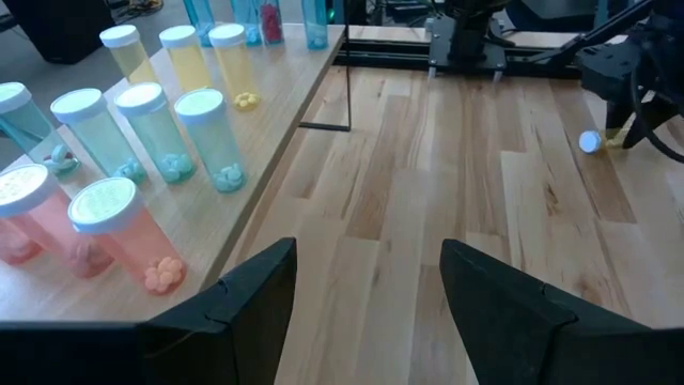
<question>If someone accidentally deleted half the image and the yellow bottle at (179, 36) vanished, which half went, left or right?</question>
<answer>left</answer>
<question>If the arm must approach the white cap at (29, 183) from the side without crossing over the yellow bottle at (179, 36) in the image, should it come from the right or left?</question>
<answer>left</answer>
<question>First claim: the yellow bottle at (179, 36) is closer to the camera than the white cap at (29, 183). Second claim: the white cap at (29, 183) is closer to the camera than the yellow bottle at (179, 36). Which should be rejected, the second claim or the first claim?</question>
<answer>the first claim</answer>
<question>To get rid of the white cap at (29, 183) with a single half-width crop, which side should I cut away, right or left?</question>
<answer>left</answer>
